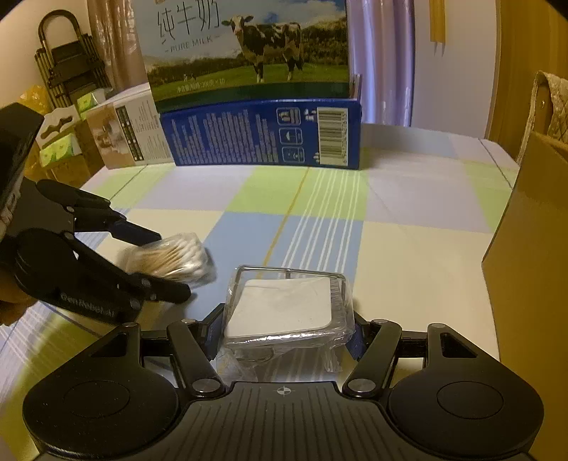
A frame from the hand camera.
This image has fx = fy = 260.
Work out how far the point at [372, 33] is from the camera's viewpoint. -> Approximately 84.5 cm.
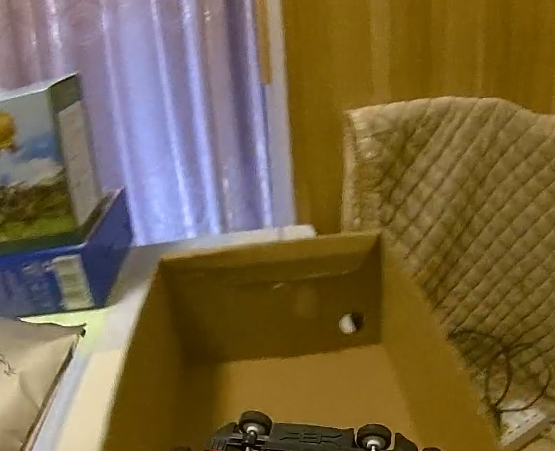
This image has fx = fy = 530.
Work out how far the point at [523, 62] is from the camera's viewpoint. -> Approximately 78.2 cm.
